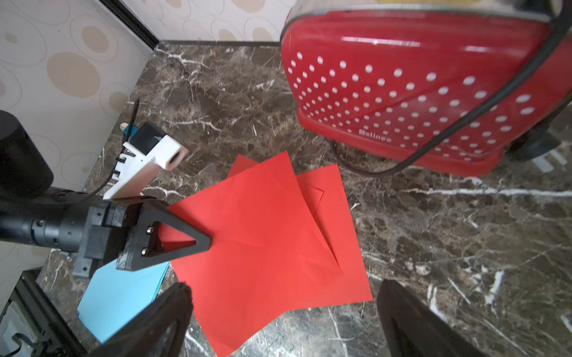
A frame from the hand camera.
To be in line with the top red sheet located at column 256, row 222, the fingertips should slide 3.5 cm left.
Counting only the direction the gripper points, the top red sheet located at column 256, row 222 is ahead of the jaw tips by 13.2 cm.
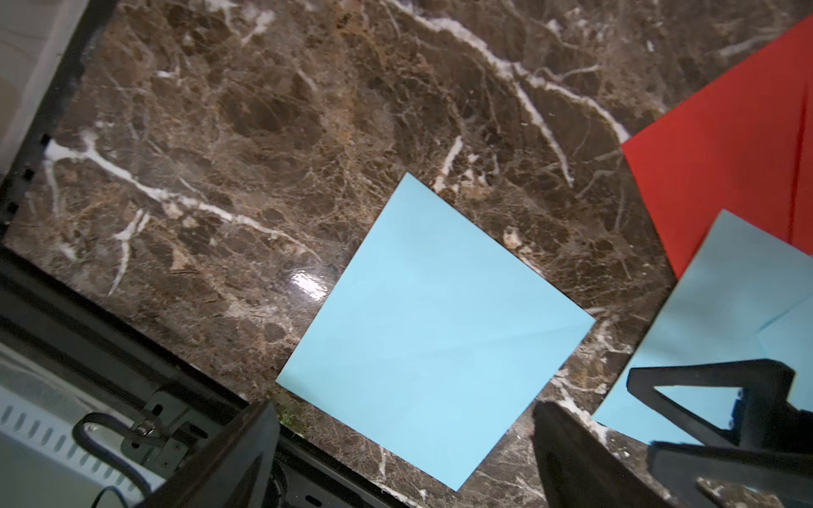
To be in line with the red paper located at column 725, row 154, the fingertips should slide 23.6 cm right.
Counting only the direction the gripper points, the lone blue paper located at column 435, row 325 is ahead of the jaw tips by 11.5 cm.
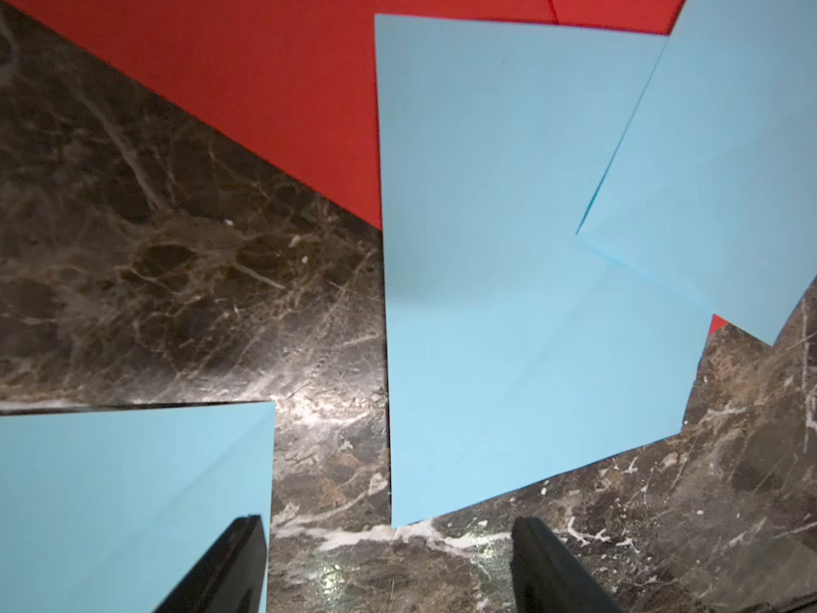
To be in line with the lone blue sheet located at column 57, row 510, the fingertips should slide 10.8 cm left.
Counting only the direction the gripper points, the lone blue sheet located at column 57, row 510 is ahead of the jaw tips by 2.2 cm.
